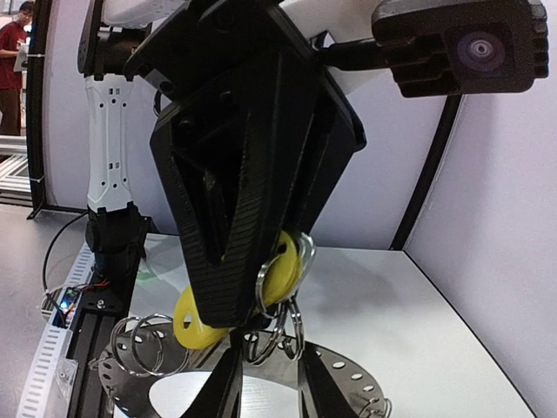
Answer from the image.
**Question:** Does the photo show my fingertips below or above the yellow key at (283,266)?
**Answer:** Below

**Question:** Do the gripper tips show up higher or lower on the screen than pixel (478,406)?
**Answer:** Higher

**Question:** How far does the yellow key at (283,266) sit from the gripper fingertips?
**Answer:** Around 1.7 inches

